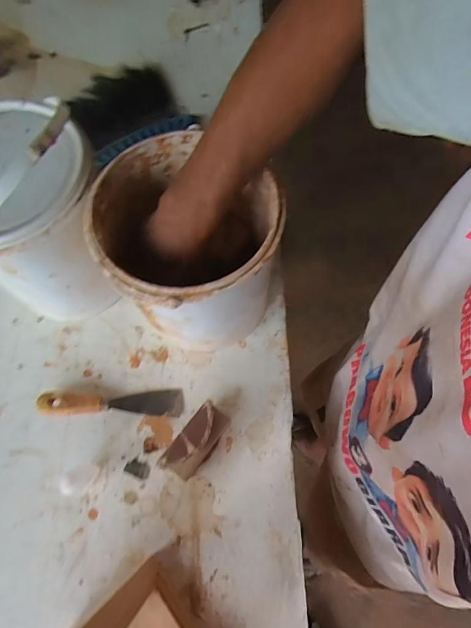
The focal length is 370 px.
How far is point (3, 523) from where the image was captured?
0.418m

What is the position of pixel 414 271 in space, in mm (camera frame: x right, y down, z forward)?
(167, -40, 344)

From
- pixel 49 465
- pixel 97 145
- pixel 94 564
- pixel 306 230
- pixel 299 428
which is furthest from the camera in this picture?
pixel 306 230

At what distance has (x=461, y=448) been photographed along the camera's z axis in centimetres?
21.7

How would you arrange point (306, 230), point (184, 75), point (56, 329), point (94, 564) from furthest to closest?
1. point (306, 230)
2. point (184, 75)
3. point (56, 329)
4. point (94, 564)

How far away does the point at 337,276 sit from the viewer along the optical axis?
145.0 cm

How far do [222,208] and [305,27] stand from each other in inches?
5.64

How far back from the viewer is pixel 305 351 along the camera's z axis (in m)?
1.439

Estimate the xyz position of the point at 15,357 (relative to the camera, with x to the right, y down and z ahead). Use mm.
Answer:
(-292, 57, 490)

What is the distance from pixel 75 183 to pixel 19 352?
10.22 inches

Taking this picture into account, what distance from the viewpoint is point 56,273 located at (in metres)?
0.392

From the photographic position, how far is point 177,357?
1.594ft

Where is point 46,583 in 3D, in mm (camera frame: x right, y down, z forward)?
(-201, 288, 394)

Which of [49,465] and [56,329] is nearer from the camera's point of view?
[49,465]

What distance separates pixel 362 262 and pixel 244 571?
4.083 feet

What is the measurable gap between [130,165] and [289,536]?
434 mm

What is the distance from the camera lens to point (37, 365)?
48.3cm

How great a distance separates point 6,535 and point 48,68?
76.0 cm

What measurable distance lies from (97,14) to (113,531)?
0.939 metres

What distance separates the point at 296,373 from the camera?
1.435m

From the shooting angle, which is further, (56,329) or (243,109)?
(56,329)

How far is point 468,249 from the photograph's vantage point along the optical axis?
0.259m
